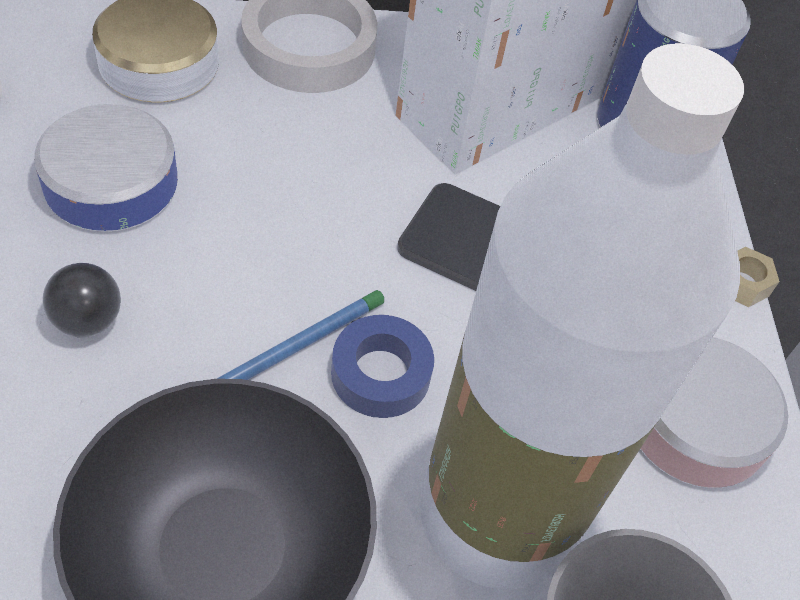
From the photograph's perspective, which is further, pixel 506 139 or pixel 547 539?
pixel 506 139

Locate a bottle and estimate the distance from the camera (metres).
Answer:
(585, 324), 0.321 metres

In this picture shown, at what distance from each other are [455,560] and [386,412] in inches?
3.74

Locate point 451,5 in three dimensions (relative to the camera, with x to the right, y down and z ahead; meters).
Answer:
(0.031, -0.177, 0.590)

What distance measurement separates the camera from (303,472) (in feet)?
1.71

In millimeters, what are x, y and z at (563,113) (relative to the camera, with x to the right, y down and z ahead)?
(119, -136, 715)

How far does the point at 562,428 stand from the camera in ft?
1.21

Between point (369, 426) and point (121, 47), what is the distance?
0.32m

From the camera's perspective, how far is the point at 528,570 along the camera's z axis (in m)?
0.49

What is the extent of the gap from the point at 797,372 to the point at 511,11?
79.6 cm

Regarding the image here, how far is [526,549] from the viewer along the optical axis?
466mm

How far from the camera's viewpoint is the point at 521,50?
0.62m

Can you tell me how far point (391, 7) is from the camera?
1.16m

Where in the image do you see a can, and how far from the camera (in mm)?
(106,167), 605 mm

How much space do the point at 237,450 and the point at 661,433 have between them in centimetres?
23.1

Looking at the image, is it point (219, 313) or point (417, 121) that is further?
point (417, 121)

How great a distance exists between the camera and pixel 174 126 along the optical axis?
678mm

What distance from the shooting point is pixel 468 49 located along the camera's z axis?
59.7 cm
